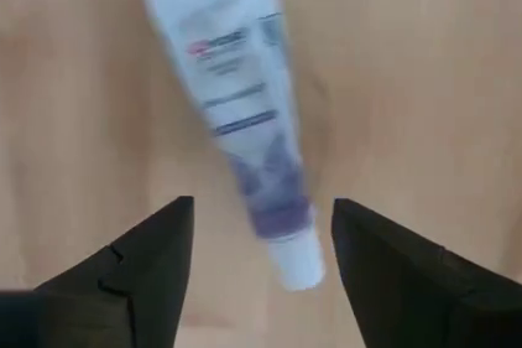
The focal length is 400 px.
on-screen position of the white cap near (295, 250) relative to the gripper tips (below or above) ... below
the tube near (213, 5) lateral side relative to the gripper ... left
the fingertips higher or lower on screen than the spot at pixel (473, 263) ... higher
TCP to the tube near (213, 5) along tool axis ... 1.1 inches
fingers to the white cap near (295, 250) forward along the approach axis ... 0.3 inches
